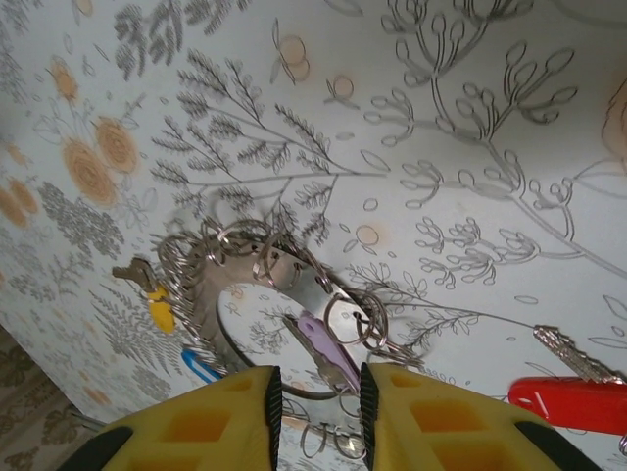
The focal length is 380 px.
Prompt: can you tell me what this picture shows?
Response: a gripper with yellowish fingers is over a surface printed with plants and flowers, where there's a metal ring-shaped thing with lots of small rings and several keys with coloured heads.

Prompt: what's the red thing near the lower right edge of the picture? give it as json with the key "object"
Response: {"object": "key with a red plastic head"}

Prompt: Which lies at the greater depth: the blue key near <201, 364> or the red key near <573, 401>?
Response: the blue key

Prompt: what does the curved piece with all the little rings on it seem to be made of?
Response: shiny metal

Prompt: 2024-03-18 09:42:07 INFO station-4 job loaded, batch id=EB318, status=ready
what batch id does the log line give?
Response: the batch id is EB318.

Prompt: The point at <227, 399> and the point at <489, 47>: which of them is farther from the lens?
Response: the point at <489, 47>

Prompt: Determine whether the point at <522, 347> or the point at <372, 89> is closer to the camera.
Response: the point at <372, 89>

